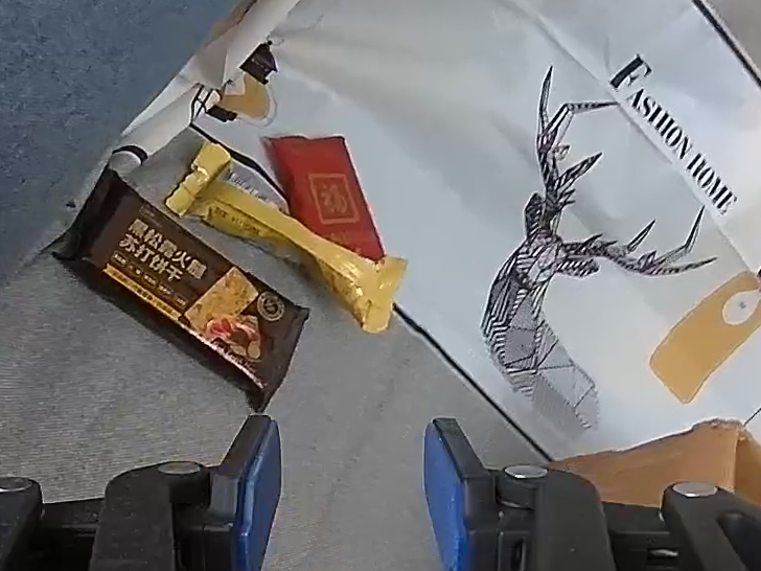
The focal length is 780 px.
Locate the red packet first; is the dark brown cracker bar at pixel (192, 282) on its left or right side in the image? left
camera frame: the location of the yellow bar at pixel (292, 241) relative to the dark brown cracker bar at pixel (192, 282), as left/right, up/down, forward/back distances? Give it in cm. right 4.1, then up 1.8, then forward 2.5
To get to the dark brown cracker bar at pixel (192, 282), does the red packet need to travel up or down in the frame? down
